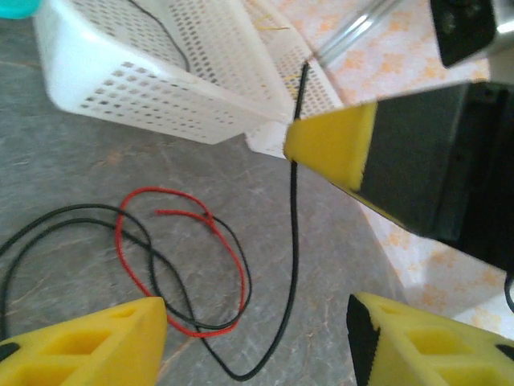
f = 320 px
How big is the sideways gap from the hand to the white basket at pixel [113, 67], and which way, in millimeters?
98 mm left.
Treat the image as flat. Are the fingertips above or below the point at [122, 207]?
Below.
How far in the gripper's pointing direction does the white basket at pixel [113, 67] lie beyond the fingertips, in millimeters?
Approximately 158 mm.
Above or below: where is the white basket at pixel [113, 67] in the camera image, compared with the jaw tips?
Above.
